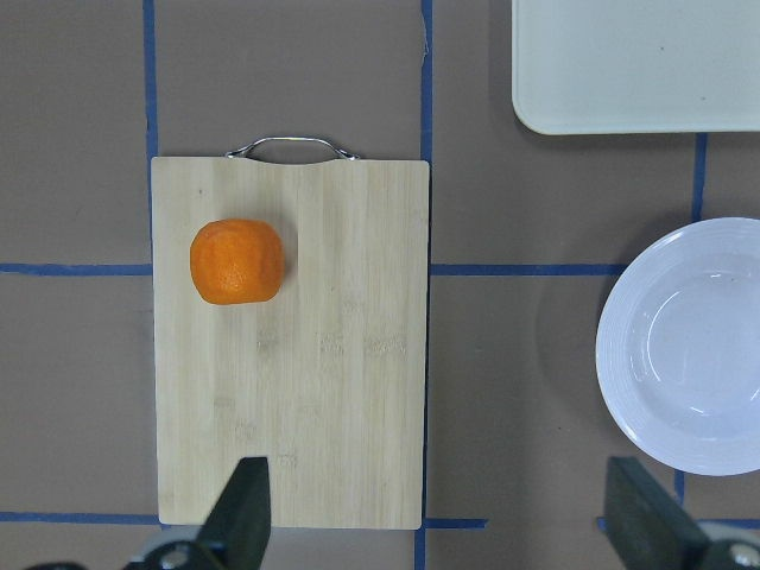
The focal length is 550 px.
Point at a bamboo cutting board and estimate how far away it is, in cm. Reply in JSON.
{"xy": [304, 379], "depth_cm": 49.6}
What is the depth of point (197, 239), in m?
0.429
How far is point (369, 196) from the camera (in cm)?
48.1
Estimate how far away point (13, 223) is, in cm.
49.6
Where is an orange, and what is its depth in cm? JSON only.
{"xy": [235, 254], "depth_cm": 41.3}
